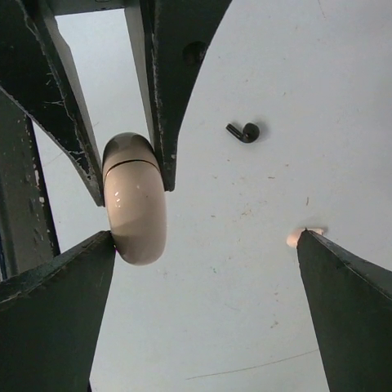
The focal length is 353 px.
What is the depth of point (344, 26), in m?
0.314
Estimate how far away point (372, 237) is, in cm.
29.2
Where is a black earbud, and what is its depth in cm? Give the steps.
Position in the image: (244, 131)
Edges: (231, 133), (259, 132)
Span in pixels = √((259 − 231)² + (133 − 132)²) = 28 px
Physical span ≈ 2.5 cm
Depth = focal length × physical span ÷ span in pixels = 353 × 2.5 ÷ 28 = 31.5 cm
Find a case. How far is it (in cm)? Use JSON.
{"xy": [136, 204], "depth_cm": 12.7}
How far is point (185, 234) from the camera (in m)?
0.325
